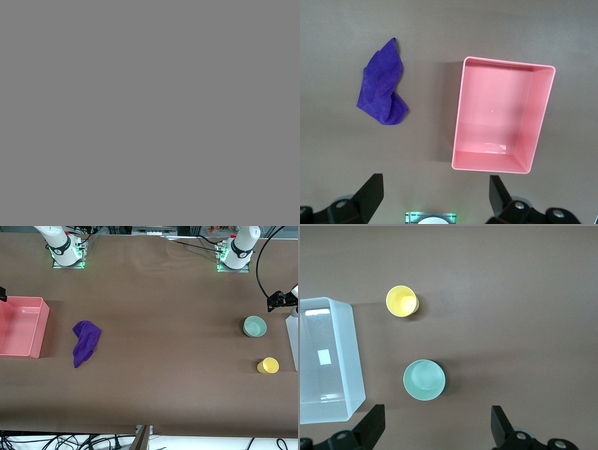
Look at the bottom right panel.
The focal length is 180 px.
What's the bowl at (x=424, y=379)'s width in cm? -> roughly 12.3 cm
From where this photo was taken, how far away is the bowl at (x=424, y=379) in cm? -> roughly 55.7 cm
